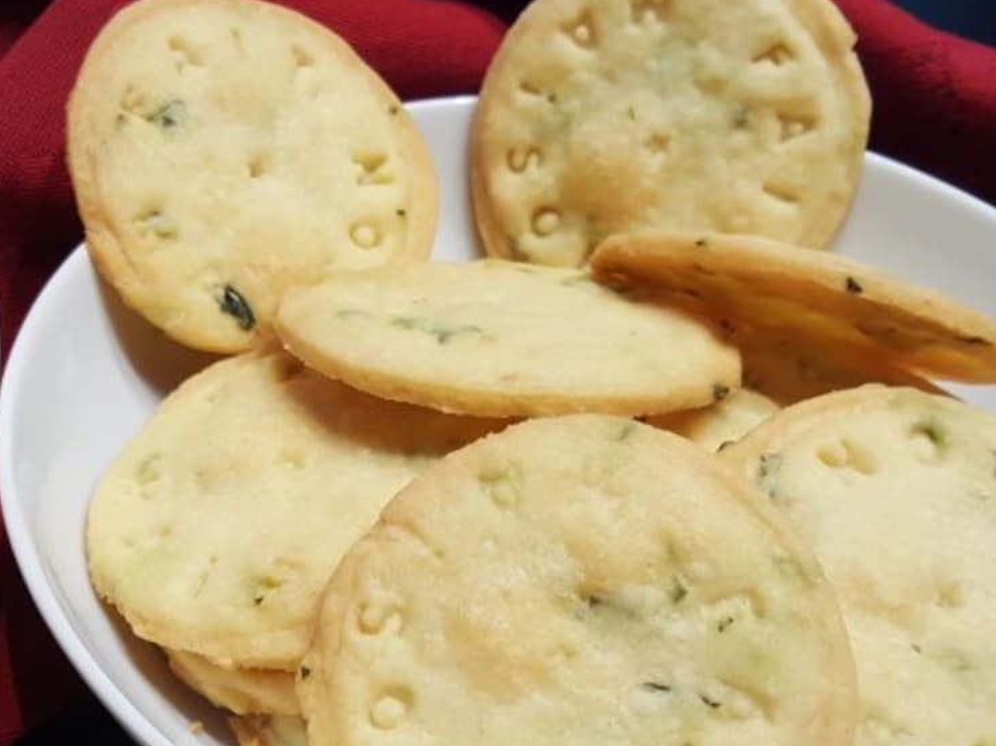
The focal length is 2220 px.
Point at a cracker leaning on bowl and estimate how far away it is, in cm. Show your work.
Position in the image: (670, 101)
Edges: (470, 147), (856, 60)
Apparent size = sqrt((856 - 470)^2 + (147 - 60)^2) = 396 px
Real size: about 5.8 cm
Depth = focal length * real size / apparent size = 2220 * 5.8 / 396 = 32.5 cm
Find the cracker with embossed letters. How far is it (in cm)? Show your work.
Position in the image: (579, 679)
Edges: (305, 663), (853, 699)
Apparent size = sqrt((853 - 305)^2 + (699 - 663)^2) = 549 px
Real size: about 6.4 cm
Depth = focal length * real size / apparent size = 2220 * 6.4 / 549 = 25.9 cm
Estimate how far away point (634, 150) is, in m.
0.324
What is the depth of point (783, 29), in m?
0.320
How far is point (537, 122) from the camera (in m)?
0.330
